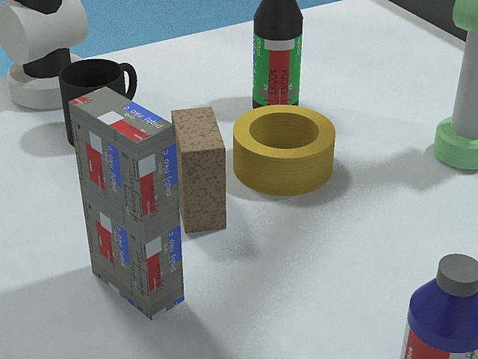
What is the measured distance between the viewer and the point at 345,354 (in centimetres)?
63.8

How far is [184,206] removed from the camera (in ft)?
2.452

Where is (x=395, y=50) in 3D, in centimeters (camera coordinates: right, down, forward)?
(22.5, -18.5, 110.9)

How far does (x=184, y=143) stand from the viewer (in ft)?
2.375

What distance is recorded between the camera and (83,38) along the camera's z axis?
96.7cm

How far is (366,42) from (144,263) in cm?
62.4

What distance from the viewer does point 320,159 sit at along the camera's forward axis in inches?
31.86

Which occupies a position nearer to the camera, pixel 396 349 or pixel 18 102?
pixel 396 349

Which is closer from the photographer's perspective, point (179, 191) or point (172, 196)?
point (172, 196)

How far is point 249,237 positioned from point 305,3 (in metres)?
2.168

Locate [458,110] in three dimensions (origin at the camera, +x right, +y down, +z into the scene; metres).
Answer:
(0.239, -0.075, 0.840)

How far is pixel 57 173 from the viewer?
2.800ft

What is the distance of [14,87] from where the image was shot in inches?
37.79

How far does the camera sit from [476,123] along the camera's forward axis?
0.836 meters

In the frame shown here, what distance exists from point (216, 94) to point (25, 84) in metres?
0.240

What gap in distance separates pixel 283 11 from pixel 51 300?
41.7cm

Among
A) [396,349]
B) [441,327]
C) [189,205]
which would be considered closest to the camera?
[441,327]

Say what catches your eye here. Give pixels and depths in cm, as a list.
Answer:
- box [200,170]: 72.7 cm
